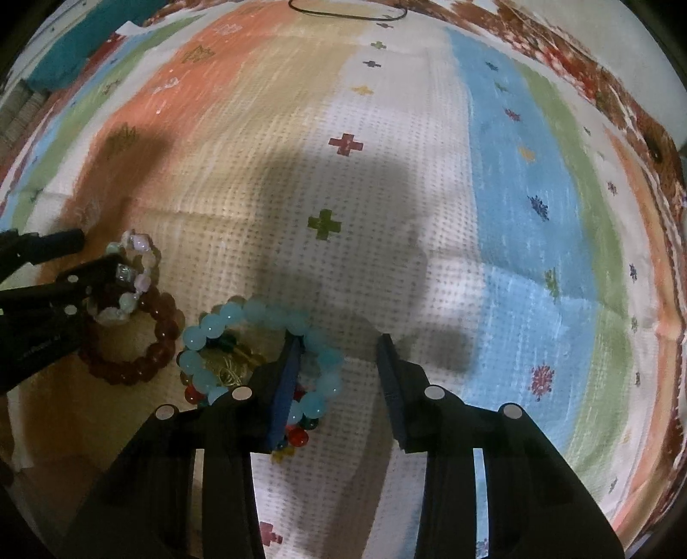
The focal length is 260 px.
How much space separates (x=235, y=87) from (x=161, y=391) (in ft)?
0.715

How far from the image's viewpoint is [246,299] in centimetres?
11.8

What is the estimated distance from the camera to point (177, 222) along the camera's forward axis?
12.5cm

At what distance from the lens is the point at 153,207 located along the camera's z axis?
12.6 centimetres

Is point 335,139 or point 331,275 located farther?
point 335,139

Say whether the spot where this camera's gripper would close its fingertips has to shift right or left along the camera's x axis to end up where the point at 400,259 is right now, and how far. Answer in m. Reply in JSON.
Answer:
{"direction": "right", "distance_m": 0.027}

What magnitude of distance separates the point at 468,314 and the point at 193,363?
133 millimetres

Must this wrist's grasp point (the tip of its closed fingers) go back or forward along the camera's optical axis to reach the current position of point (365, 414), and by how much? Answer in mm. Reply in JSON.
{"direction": "back", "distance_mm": 22}

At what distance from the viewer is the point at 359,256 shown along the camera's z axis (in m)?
0.125

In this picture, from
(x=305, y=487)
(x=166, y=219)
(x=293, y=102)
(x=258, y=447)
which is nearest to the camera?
(x=258, y=447)

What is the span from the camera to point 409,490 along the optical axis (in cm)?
9.7

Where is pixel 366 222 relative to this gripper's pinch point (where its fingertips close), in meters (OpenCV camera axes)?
(0.011, -0.066, 0.001)

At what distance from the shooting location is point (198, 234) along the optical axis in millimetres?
124

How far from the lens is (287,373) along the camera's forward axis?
9.0 cm

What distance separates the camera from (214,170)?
0.135 metres

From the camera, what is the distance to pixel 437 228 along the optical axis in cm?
13.0

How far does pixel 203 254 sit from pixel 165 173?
0.073m

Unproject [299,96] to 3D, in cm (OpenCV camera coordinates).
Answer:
(-3.1, -13.3, 15.5)

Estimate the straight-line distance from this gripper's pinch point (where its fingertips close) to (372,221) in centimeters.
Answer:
6.8

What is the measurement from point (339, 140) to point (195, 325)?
131 millimetres

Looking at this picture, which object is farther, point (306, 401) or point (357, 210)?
point (357, 210)

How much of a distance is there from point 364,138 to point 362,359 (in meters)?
0.127

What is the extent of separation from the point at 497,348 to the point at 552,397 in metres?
0.062

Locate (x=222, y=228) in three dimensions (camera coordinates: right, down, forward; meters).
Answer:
(-0.063, -0.028, 0.125)

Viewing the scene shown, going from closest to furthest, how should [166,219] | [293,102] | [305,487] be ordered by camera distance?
[305,487] < [166,219] < [293,102]

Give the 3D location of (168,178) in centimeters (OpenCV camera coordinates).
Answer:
(-11.1, -6.5, 13.2)

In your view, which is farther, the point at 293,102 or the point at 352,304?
the point at 293,102
